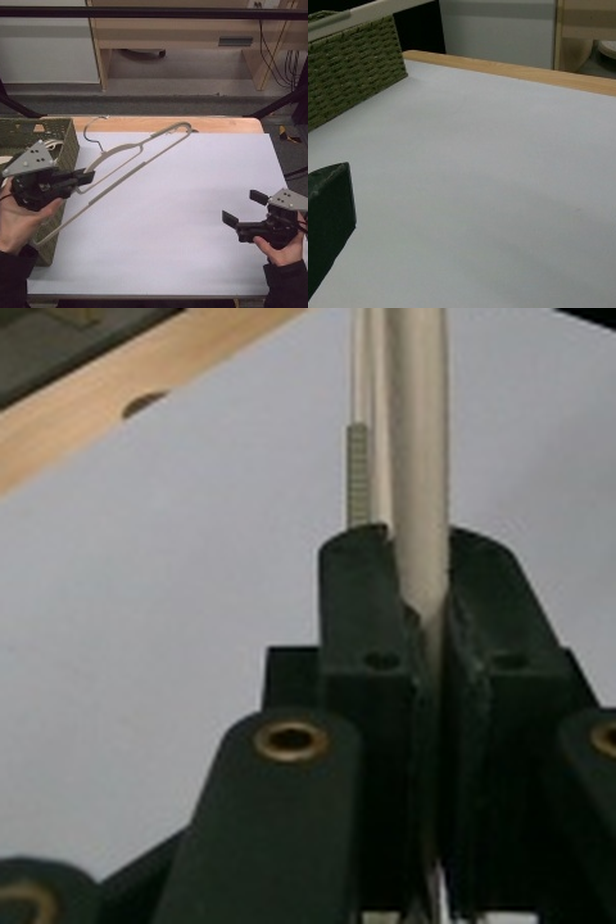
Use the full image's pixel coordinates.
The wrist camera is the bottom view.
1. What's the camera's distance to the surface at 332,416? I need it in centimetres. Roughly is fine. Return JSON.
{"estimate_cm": 54}
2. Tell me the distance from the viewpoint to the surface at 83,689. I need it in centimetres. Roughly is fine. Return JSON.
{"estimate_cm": 40}
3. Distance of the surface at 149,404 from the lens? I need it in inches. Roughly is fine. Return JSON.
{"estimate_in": 23}
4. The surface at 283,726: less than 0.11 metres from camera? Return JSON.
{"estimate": true}
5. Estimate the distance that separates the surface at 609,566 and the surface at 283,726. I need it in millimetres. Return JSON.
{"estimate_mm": 409}
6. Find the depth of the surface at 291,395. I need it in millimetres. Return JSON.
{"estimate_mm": 558}
